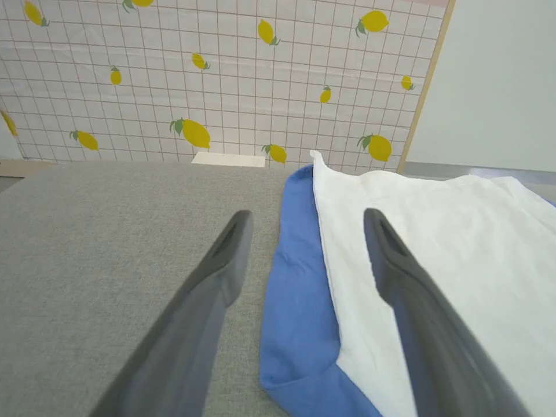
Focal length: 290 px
Tell me the distance from the viewpoint to point (127, 322).

around 20.6 centimetres

Which is the closer of the two, point (120, 118) or point (14, 361)?

point (14, 361)

What's the range from the camera to point (533, 160)?

around 109.0 centimetres

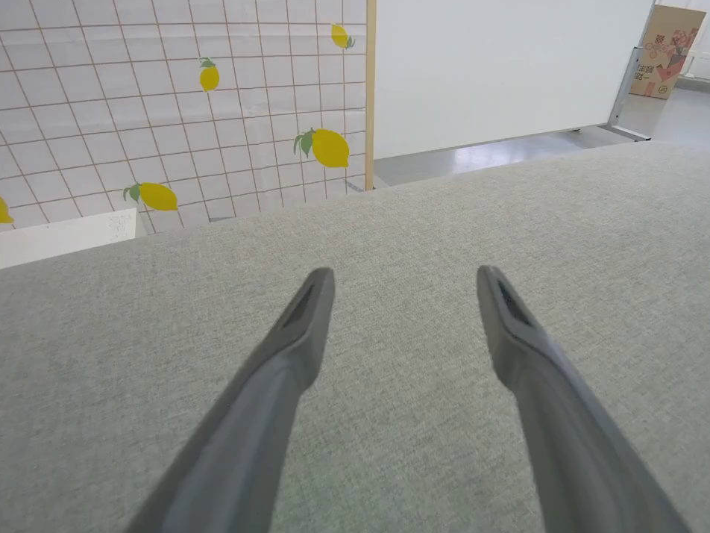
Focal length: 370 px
Tell me the distance from the viewpoint to point (249, 142).

around 69.7 centimetres

Which is the closer of the two, point (554, 25) or point (182, 313)?

point (182, 313)

What's the range from the camera to point (391, 213)?

around 25.8 centimetres

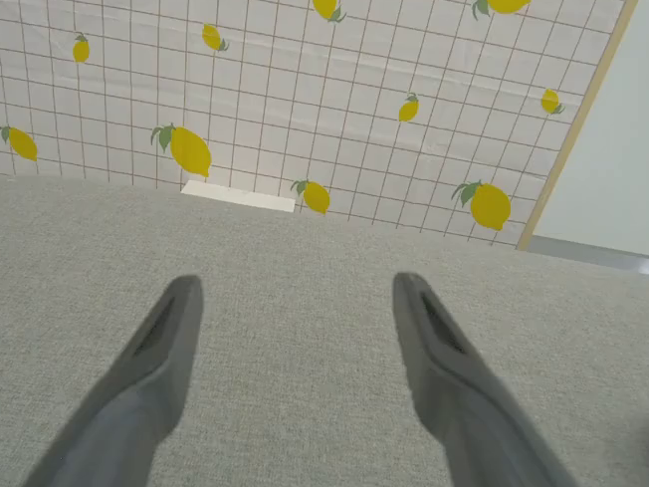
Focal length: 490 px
Tell me the distance from the viewpoint to point (613, 352).

around 33.6 centimetres

Which is the closer of the two, point (603, 238) or point (173, 308)?

point (173, 308)

What's the range from the camera to point (86, 295)?

around 29.1 centimetres

